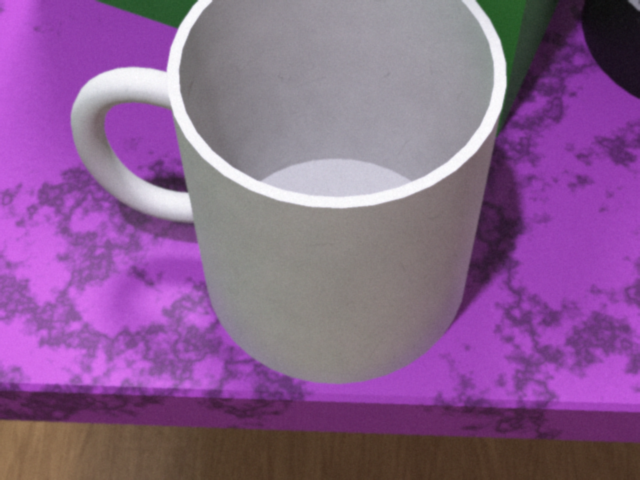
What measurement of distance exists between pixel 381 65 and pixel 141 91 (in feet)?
0.274

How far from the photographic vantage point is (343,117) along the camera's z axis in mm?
384

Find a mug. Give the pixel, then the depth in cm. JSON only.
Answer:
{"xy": [321, 136], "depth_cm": 39.3}

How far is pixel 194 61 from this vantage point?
0.315 m

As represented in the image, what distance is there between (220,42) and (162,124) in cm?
9.9

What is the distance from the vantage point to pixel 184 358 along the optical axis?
1.209 feet

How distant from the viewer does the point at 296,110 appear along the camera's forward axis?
378mm

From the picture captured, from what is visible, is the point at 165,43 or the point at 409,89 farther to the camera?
the point at 165,43

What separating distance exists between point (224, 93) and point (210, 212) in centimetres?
5.5

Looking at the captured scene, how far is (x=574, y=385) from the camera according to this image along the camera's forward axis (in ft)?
1.188

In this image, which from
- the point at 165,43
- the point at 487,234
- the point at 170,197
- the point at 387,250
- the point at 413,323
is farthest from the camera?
the point at 165,43

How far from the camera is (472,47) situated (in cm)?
31.5

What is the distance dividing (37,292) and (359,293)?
12.9cm

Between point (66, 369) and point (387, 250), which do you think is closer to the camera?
point (387, 250)

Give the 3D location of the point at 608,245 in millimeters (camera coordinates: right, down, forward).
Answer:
(101, 2, 390)

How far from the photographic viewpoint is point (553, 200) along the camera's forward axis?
400 mm

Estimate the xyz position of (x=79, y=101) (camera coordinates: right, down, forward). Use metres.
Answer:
(-0.070, -0.040, 0.324)

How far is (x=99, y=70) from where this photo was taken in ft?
1.422
